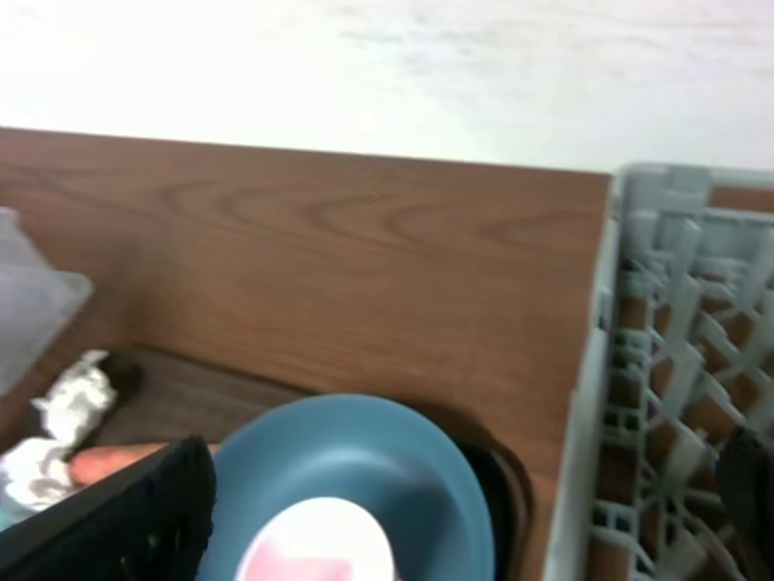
need to line the fingers up with the light-blue bowl at (x=347, y=446), which way, left or right?
left
How far ahead of the fingertips, along the gripper's axis, is the light-blue bowl at (x=347, y=446)? A rough figure will do.
21 centimeters
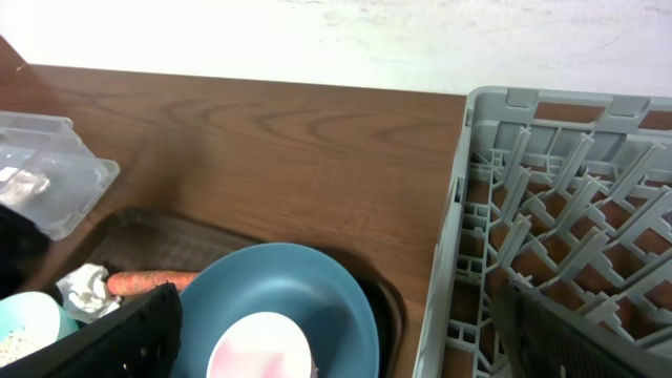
need to line the fingers up with the light-blue bowl at (x=28, y=310), which way, left or right?
left
How far ahead of the fingertips, along the gripper's axis, is the light-blue bowl at (x=28, y=310)? A rough figure will do.
19 centimeters
